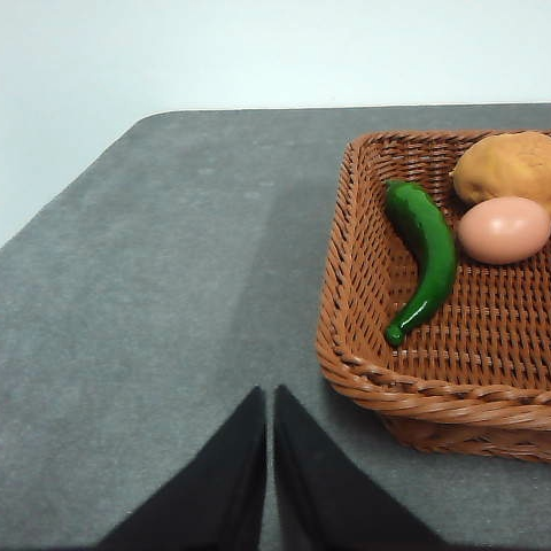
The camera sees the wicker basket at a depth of 27.1 centimeters.
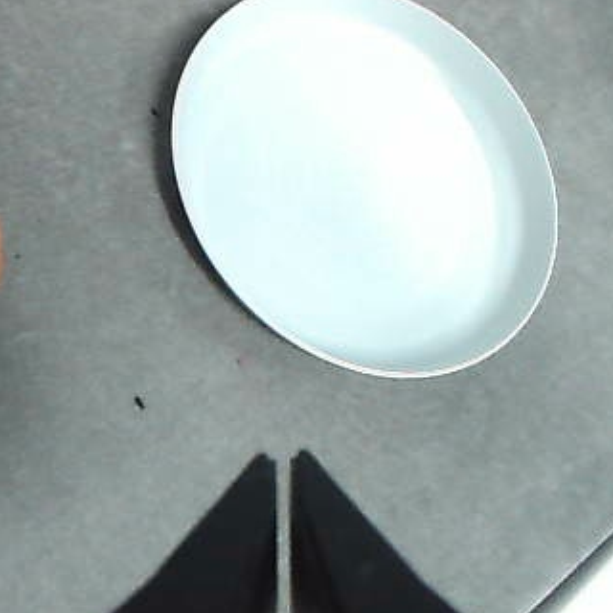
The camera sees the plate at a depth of 39.3 centimeters.
